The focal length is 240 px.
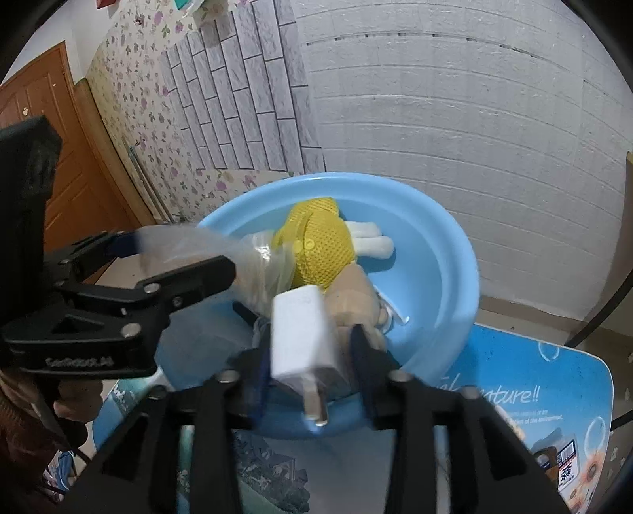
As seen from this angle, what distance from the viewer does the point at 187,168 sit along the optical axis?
0.971 metres

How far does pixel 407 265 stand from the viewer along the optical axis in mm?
204

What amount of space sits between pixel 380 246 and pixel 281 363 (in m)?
0.163

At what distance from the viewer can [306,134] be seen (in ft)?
1.994

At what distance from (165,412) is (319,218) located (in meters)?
0.198

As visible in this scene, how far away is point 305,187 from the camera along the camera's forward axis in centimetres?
25.4

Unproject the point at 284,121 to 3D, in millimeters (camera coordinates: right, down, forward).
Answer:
(-84, -414, 603)

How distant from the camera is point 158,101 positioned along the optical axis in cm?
71.0

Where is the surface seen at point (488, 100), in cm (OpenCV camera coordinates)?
(36.5, -34.5, 31.4)

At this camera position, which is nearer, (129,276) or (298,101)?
(298,101)

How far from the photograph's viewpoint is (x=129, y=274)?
51.96 inches

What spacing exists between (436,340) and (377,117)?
550mm

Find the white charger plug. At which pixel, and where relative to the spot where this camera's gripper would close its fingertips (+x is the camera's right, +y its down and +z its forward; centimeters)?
[305,336], offset (-0.4, -0.9, -3.7)

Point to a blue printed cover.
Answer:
[534, 395]

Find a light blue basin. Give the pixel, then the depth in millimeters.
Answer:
(447, 253), 149 millimeters

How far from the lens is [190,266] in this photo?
99 millimetres

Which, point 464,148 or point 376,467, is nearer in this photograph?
point 376,467

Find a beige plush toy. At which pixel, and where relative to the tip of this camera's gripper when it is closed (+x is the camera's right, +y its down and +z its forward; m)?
[356,297], offset (0.027, -0.016, 0.029)

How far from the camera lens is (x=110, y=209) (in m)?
1.393

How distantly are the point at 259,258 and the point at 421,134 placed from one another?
19.91 inches

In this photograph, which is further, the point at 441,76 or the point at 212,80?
the point at 212,80
